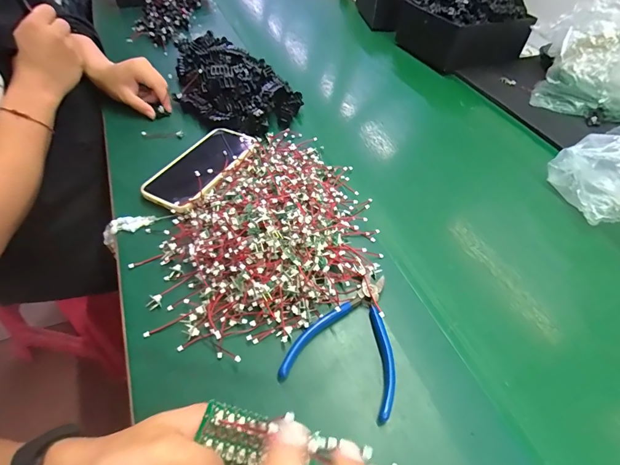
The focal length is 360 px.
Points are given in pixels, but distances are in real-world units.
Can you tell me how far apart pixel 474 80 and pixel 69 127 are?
2.533 ft

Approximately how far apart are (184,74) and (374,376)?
2.010 ft

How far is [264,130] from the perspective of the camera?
563 millimetres

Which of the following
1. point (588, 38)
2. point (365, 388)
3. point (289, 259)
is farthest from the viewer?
point (588, 38)

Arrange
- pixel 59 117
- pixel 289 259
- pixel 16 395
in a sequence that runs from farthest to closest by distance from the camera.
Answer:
pixel 16 395
pixel 59 117
pixel 289 259

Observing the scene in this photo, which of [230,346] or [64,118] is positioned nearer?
[230,346]

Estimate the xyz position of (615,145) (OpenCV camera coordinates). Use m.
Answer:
(0.407, -0.116, 0.475)

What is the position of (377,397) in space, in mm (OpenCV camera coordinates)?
(61, 148, 320)

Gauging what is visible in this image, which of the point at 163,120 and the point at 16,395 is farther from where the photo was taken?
the point at 16,395

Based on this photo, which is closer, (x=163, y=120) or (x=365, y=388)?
(x=365, y=388)

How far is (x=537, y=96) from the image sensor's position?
71.5cm

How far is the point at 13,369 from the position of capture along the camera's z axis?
0.880 metres

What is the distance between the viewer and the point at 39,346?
35.33 inches

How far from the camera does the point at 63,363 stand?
900 millimetres

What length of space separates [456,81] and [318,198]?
538 mm

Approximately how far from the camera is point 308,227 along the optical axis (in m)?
0.391

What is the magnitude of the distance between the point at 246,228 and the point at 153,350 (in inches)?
5.87

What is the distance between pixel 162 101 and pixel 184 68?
0.356 feet

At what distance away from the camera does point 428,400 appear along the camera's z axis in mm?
318

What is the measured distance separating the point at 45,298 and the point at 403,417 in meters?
0.695

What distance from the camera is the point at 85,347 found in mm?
904

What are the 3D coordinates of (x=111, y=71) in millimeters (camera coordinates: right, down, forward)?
(-315, -256, 565)

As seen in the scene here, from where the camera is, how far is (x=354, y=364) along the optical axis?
34.0cm
